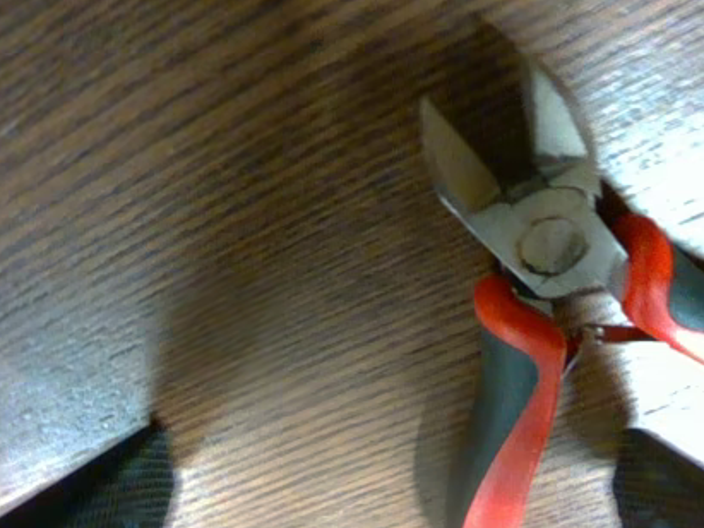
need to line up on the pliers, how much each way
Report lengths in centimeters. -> Shift 2.2 cm right and 4.4 cm up.
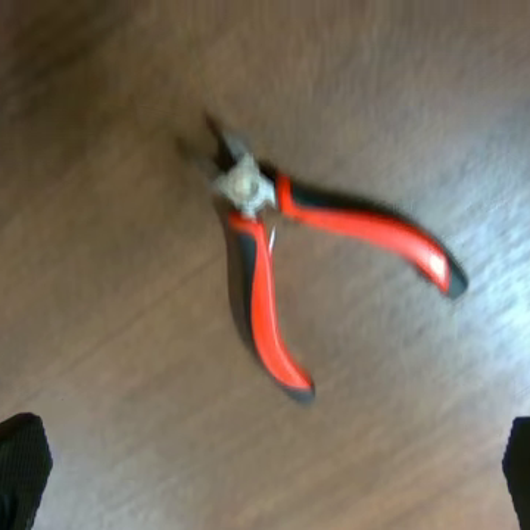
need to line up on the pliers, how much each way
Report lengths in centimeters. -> Shift 0.5 cm left and 2.7 cm up.
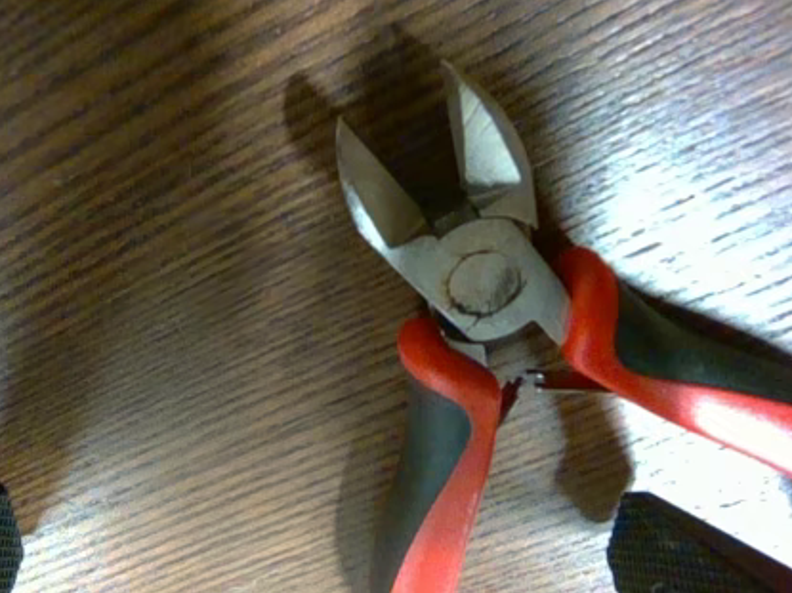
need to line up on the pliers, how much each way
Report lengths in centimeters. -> Shift 5.2 cm right and 2.9 cm up.
